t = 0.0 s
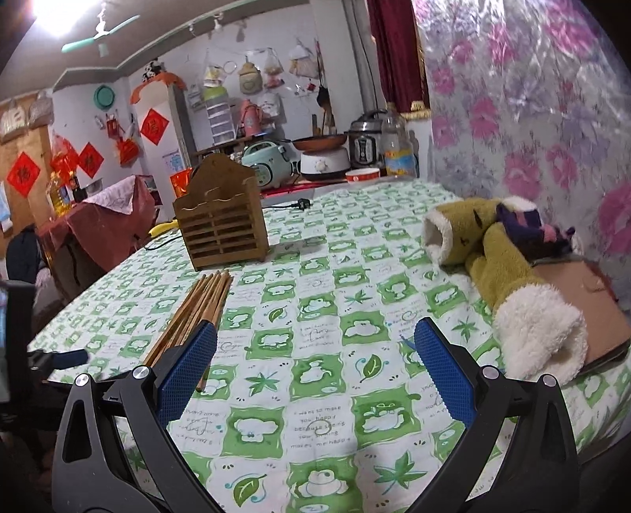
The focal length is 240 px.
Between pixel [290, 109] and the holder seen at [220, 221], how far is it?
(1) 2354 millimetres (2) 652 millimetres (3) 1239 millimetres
1

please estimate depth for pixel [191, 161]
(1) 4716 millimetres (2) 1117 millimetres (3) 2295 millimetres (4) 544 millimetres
3

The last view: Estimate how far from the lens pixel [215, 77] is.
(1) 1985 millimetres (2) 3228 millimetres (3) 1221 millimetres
1

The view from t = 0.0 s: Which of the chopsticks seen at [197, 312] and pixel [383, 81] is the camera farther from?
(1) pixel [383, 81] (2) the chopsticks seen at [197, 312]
1

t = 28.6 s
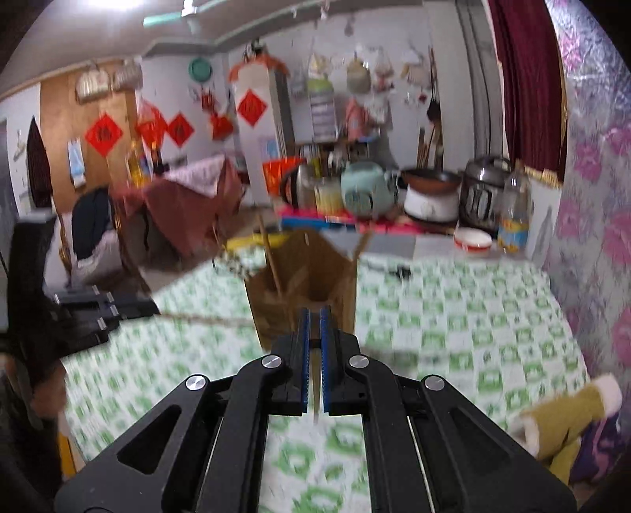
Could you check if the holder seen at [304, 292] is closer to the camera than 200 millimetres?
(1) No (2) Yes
1

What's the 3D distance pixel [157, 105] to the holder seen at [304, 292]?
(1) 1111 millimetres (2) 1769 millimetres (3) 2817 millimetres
3

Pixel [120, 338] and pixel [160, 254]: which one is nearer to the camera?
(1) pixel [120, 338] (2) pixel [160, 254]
1

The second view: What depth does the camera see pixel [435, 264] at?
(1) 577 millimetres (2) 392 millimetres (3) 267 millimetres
1

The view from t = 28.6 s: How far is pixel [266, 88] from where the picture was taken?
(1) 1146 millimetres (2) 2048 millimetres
2

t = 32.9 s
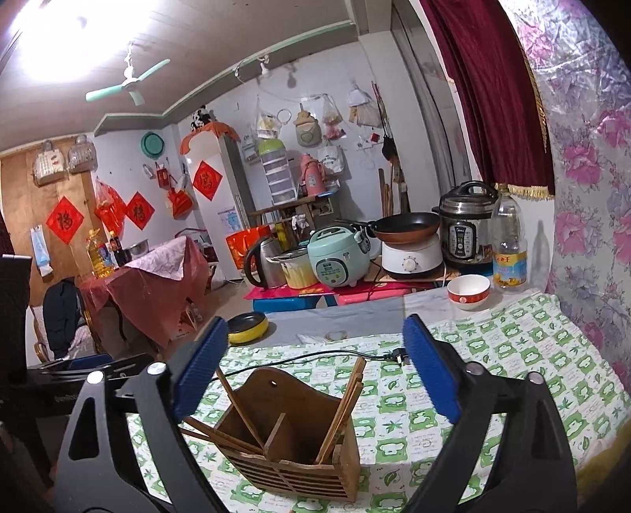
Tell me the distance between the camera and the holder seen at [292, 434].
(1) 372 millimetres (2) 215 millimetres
2

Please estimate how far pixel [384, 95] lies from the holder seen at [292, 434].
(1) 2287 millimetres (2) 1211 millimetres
1

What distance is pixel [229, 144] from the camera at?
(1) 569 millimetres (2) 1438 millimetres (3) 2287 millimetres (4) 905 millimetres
3

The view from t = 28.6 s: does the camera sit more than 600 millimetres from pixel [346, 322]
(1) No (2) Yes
1

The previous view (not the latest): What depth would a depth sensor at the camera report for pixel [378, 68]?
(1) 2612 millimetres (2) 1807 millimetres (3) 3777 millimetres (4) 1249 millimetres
2

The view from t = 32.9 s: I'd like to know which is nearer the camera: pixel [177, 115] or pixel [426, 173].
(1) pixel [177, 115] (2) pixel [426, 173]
2

